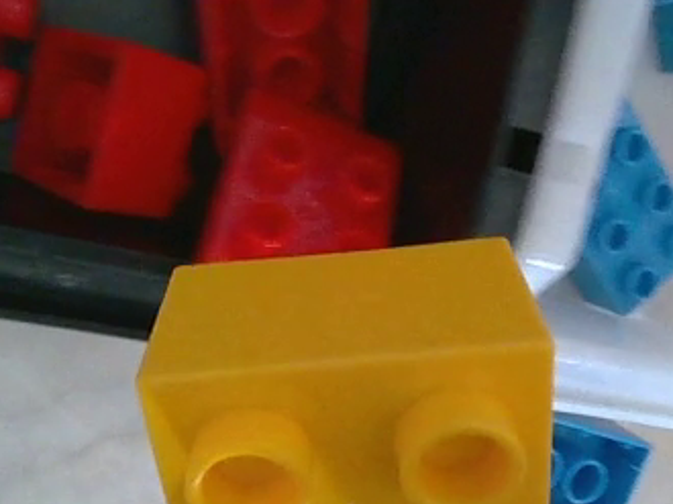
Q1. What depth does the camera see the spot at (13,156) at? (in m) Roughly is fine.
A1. Close to 0.18 metres.

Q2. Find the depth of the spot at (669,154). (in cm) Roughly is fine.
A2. I'd estimate 23 centimetres.

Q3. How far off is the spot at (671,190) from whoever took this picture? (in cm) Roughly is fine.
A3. The camera is 21 centimetres from the spot at (671,190).

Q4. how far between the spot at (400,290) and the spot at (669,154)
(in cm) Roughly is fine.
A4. Straight line: 19 centimetres.

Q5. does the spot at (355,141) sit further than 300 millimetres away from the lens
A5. no

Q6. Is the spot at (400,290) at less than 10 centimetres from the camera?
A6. yes

